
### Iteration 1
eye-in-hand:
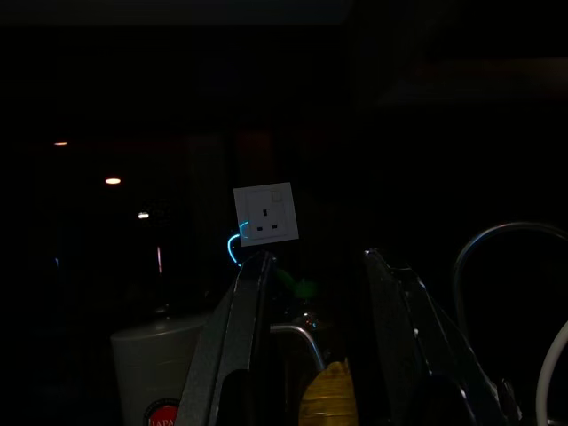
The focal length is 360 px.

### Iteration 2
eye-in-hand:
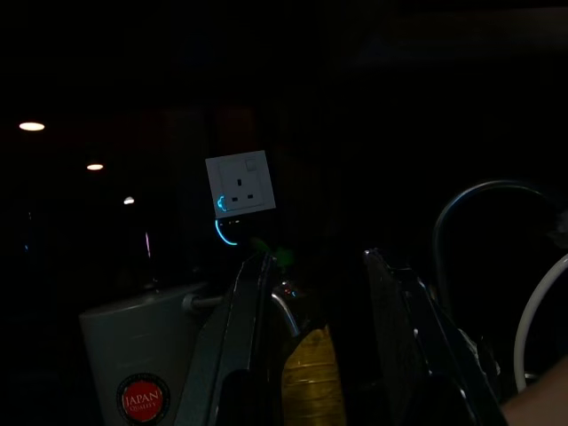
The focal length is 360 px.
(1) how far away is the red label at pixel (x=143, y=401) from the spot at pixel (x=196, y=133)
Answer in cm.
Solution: roughly 33.4 centimeters
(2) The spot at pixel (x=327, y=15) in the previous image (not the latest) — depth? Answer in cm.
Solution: 54.6 centimeters, roughly.
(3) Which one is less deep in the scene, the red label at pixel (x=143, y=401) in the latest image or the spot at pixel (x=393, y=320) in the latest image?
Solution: The spot at pixel (x=393, y=320) in the latest image is nearer.
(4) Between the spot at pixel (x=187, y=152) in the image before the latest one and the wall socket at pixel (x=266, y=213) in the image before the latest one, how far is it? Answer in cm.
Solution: About 14.7 centimeters, straight-line.
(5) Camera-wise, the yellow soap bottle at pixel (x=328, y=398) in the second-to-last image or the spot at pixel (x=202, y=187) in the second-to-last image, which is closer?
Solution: The yellow soap bottle at pixel (x=328, y=398) in the second-to-last image sits closer.
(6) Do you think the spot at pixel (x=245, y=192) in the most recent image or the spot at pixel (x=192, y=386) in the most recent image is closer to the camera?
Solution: The spot at pixel (x=192, y=386) in the most recent image, by the look of it.
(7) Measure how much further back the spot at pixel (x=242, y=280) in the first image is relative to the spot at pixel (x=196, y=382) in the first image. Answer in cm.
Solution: That's about 2.2 centimeters.
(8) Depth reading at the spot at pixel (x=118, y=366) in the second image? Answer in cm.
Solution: It's roughly 32.8 centimeters from the lens.
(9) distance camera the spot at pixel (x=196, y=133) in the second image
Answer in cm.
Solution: Roughly 50.0 centimeters.
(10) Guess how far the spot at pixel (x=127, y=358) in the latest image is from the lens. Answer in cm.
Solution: Around 32.7 centimeters.
